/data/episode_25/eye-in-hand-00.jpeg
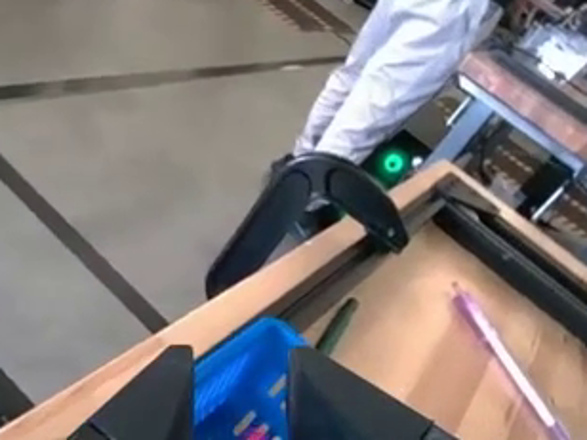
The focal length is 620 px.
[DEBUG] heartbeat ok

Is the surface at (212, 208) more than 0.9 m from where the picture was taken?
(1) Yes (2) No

1

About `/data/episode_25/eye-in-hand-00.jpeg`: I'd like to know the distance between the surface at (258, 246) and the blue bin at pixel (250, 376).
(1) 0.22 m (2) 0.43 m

1

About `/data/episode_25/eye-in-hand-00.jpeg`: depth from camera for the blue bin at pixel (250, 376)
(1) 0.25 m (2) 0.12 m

1

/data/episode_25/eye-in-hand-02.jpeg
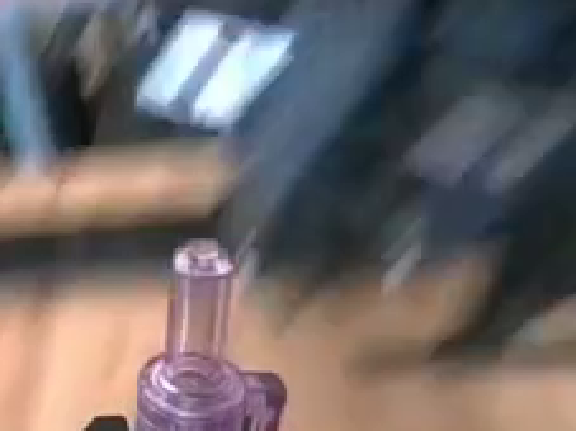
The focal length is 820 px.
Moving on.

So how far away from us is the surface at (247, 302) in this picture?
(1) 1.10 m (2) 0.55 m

2

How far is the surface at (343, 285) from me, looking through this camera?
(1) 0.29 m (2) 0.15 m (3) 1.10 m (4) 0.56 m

4

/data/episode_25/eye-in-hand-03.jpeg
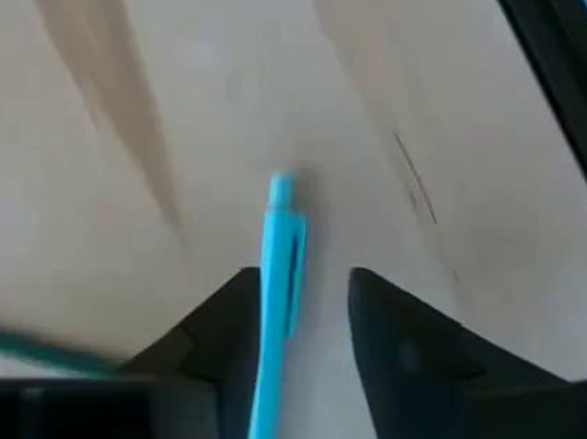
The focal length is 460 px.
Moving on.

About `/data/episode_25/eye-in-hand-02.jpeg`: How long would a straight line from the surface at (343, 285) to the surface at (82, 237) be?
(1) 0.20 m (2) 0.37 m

1

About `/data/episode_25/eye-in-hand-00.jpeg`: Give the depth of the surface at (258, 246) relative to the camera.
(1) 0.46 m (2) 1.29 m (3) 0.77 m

1

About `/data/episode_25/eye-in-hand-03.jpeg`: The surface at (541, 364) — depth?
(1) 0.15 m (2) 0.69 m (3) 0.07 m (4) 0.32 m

1

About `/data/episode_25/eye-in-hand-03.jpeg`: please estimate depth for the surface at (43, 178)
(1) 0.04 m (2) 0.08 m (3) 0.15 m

3

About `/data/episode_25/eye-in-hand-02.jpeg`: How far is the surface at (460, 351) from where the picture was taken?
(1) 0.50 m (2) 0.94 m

1

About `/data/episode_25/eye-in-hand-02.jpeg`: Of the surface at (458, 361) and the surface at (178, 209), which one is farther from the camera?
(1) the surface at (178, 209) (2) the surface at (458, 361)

1

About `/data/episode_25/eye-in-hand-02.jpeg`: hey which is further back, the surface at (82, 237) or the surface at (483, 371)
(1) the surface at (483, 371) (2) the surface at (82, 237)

2

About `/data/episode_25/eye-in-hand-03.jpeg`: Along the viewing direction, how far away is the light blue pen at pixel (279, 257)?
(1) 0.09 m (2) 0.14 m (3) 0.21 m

2

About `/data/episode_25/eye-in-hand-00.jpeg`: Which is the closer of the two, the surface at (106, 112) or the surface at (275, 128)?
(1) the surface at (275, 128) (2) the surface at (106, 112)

2

